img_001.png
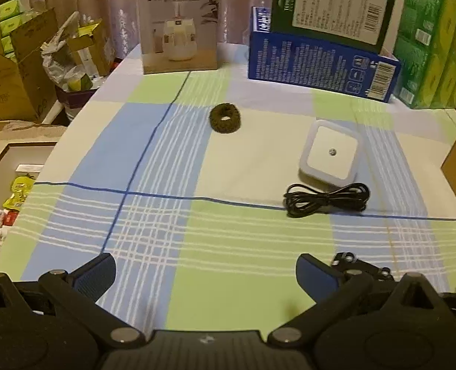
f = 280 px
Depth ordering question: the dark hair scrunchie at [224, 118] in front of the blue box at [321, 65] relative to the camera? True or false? True.
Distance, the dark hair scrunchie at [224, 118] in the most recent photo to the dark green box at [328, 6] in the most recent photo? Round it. roughly 24 cm
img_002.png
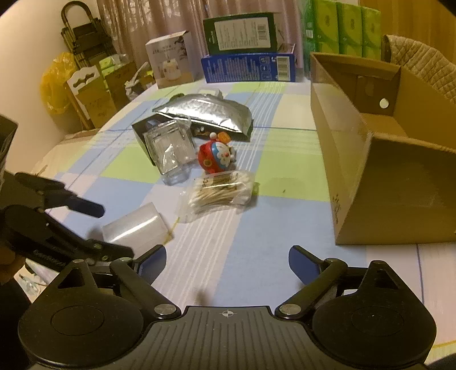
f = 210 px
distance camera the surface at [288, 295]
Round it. It's 17 cm away.
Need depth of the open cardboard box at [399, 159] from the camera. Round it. The depth is 11 cm.
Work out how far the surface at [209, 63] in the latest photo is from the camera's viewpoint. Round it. About 53 cm from the camera.
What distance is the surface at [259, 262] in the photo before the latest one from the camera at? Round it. Somewhere near 23 cm.
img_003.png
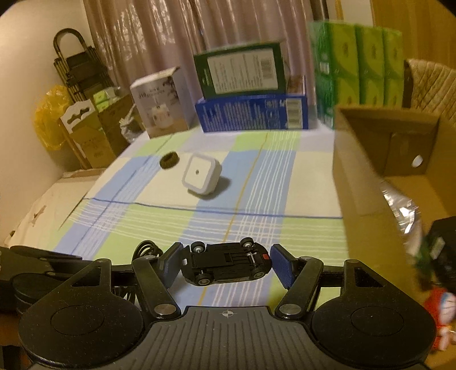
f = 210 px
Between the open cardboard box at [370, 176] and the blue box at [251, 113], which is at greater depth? The blue box is further away.
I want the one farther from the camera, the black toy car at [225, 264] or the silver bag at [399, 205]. The silver bag is more distant.
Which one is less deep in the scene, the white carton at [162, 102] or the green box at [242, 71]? Should be the green box.
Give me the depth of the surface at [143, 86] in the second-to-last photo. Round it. That's 106 cm.
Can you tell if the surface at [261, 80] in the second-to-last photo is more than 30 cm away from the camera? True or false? True.
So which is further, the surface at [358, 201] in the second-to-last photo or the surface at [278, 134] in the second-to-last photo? The surface at [278, 134] in the second-to-last photo is more distant.
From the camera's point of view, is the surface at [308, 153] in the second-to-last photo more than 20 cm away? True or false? True.
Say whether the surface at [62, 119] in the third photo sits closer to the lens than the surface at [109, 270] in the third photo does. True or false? False.
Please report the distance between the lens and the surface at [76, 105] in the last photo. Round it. Estimated at 110 cm.
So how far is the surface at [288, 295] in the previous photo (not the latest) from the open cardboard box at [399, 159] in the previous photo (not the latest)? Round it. About 14 cm.
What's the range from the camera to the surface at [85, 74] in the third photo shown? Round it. Depth: 127 cm.
